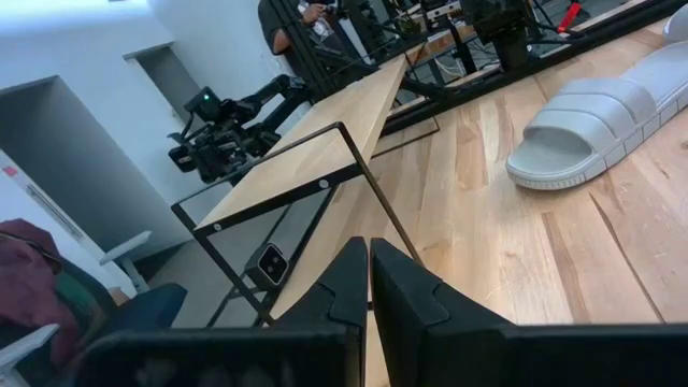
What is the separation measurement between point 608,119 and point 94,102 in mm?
4259

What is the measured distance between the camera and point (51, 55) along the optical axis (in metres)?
3.27

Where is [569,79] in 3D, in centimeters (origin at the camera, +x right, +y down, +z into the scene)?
(36.0, -17.8, 54.8)

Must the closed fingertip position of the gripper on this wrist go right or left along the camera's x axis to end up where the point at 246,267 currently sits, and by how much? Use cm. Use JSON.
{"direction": "left", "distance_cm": 13.4}

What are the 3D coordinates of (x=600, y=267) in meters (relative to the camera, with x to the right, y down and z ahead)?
(0.194, 0.057, 0.258)

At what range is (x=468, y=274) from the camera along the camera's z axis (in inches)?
12.69

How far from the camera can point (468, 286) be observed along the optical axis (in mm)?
311

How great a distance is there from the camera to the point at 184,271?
3283 millimetres

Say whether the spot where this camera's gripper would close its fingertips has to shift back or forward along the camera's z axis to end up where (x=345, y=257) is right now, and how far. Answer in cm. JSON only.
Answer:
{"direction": "back", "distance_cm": 2.0}

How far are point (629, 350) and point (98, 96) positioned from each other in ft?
14.43

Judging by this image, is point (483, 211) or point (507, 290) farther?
point (483, 211)

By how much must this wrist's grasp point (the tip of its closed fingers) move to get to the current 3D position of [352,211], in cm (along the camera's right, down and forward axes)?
(0.6, 1.4, 45.4)

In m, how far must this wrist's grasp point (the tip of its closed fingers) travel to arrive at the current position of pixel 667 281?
0.24

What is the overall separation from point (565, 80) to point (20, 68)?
4.20 m

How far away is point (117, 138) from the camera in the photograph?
3.56m

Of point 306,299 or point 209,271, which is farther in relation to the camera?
point 209,271

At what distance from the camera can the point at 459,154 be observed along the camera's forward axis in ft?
1.74

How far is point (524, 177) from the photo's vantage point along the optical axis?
1.162 ft

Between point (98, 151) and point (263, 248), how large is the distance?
3908 mm

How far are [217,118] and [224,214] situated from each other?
589mm

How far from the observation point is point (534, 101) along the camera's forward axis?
1.783 ft

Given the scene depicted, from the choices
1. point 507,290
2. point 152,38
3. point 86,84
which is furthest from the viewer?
point 152,38

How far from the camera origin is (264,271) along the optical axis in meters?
0.45

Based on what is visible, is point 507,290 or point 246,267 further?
point 246,267

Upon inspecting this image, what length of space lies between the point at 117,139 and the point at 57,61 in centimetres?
86.0

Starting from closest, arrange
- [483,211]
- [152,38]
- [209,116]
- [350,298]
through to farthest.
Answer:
[350,298]
[483,211]
[209,116]
[152,38]

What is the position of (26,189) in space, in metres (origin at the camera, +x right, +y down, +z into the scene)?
(-2.772, -0.012, 3.029)
